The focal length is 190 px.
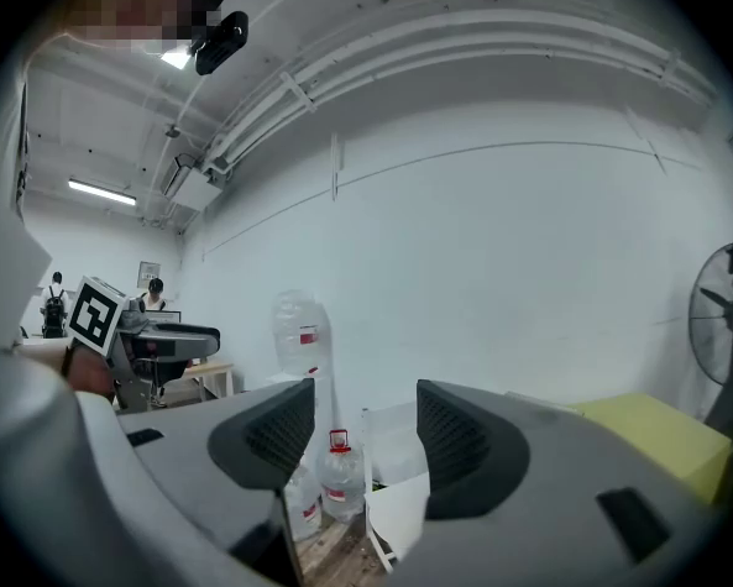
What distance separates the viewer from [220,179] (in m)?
2.026

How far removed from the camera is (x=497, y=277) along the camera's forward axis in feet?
2.619

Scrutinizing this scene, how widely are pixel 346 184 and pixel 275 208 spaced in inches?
32.38

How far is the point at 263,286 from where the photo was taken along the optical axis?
1552 millimetres

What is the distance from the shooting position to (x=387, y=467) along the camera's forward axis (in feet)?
3.010

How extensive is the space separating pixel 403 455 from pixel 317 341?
876 mm

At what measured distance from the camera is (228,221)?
211.7cm

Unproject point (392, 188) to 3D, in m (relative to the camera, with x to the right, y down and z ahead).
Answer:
(0.166, -0.664, 1.088)

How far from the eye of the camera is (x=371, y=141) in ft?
3.959

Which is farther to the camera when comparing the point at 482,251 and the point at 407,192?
the point at 407,192

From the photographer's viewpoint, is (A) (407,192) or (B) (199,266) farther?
(B) (199,266)

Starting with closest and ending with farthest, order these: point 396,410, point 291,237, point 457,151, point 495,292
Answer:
point 396,410
point 495,292
point 457,151
point 291,237

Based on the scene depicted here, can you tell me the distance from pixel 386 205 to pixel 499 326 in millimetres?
925

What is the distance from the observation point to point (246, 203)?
6.306ft

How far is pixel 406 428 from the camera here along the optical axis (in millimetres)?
705

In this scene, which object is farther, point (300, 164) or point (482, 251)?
point (300, 164)

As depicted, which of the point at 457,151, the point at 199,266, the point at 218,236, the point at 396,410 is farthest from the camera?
the point at 199,266

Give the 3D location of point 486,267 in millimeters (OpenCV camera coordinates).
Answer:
(587, -128, 825)

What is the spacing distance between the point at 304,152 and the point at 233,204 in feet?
4.606

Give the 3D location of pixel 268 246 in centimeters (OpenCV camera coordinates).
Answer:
(-89.9, -43.6, 157.8)

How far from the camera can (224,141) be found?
1.222m

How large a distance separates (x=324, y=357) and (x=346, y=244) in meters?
0.757

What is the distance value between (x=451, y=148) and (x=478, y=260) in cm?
73.7
